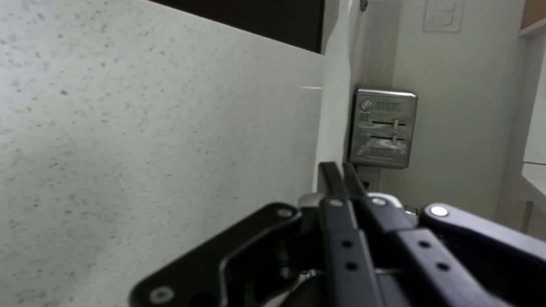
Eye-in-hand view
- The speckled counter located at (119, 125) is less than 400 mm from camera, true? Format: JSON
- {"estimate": true}
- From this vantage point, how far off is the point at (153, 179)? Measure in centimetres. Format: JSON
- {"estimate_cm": 27.0}
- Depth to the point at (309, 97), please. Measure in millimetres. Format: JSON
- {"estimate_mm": 682}
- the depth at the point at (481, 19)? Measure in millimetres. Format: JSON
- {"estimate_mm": 1247}
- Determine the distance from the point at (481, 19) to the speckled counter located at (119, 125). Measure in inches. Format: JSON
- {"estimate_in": 53.9}
